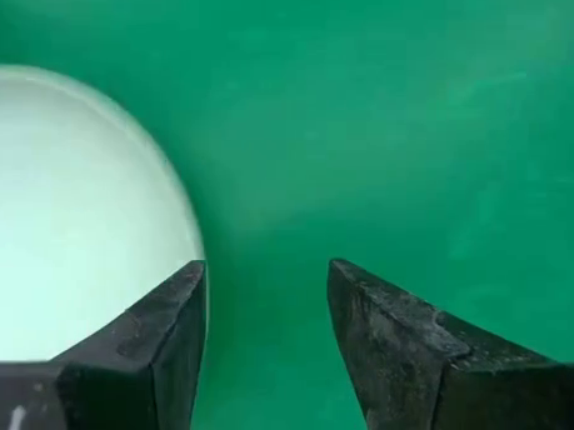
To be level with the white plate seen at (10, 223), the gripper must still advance 86 millimeters.
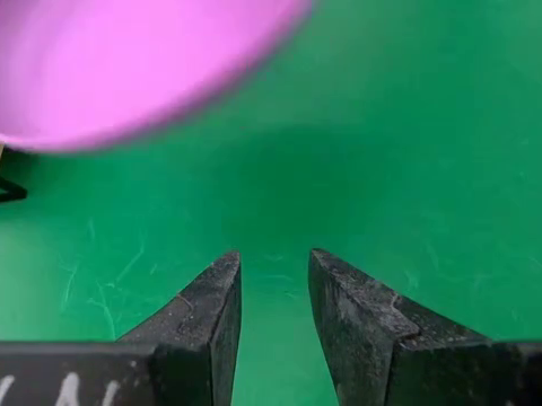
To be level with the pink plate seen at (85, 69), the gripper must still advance 95 millimeters.
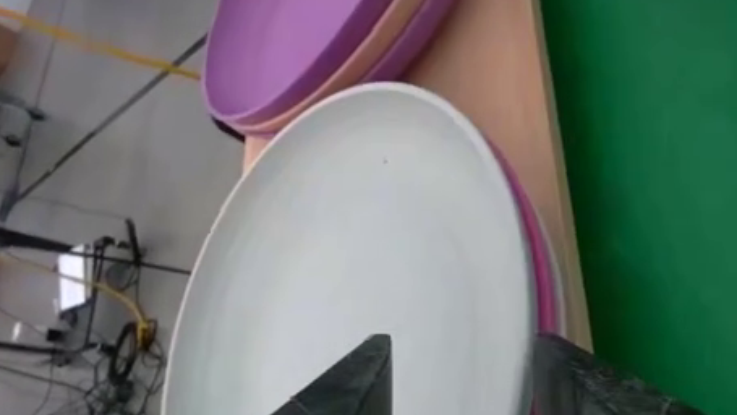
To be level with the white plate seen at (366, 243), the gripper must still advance 95 millimeters.
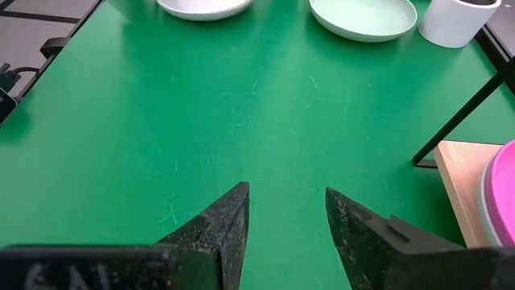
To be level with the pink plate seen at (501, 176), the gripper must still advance 105 millimeters.
